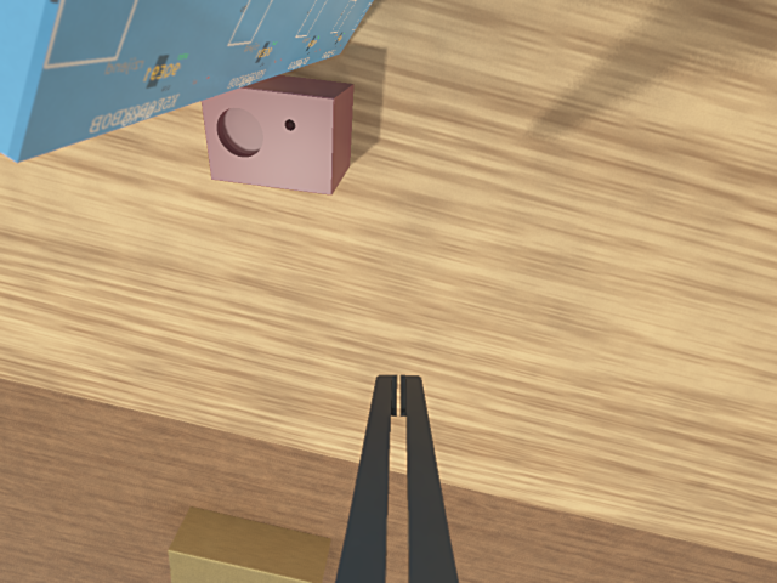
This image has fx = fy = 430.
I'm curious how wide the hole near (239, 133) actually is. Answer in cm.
About 2.3 centimeters

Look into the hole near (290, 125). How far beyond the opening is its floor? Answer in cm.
About 0.7 centimeters

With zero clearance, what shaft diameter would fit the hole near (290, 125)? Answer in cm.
About 0.5 centimeters

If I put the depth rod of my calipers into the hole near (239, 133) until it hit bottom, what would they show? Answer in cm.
About 0.7 centimeters

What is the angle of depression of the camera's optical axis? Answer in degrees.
About 57 deg

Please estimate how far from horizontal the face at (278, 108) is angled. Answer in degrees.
About 0 deg

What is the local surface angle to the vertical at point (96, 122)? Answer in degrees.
About 0 deg

